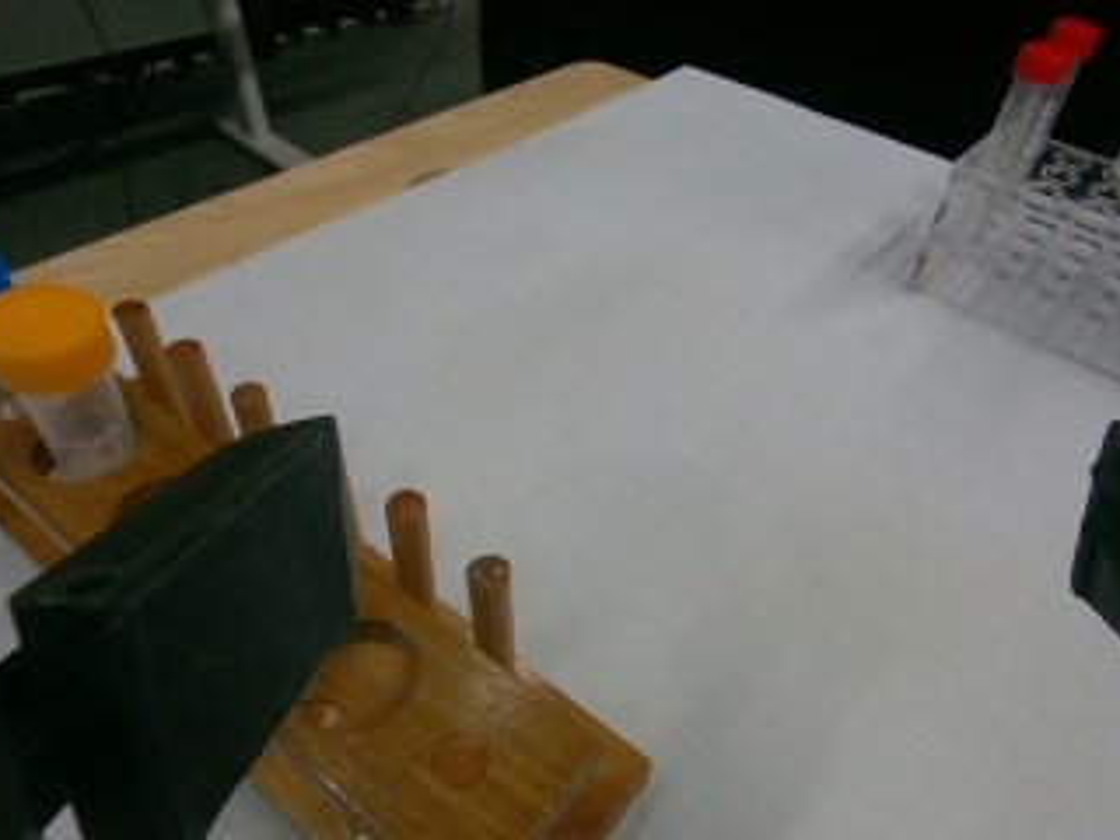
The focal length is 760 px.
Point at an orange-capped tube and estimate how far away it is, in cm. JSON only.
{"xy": [40, 327], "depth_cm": 14.1}
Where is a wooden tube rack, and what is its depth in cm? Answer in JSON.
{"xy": [432, 743], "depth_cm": 13.3}
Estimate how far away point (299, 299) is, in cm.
35.3
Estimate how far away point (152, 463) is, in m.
0.17
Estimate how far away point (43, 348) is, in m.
0.14
